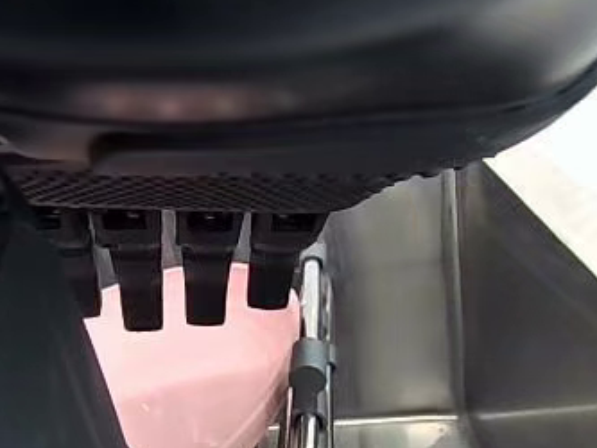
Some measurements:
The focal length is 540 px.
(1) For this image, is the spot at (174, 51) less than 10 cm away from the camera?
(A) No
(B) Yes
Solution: (B)
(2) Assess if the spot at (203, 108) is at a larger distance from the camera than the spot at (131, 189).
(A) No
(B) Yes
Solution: (A)
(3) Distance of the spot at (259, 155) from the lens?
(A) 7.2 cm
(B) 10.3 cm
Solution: (A)
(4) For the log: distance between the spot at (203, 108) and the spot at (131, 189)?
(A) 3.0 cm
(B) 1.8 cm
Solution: (A)
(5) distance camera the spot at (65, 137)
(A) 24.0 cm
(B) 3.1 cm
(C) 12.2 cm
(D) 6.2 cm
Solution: (D)
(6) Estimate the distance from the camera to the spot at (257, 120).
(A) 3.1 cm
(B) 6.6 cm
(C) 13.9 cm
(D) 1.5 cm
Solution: (B)
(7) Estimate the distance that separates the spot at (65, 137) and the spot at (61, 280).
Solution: 1.9 cm.
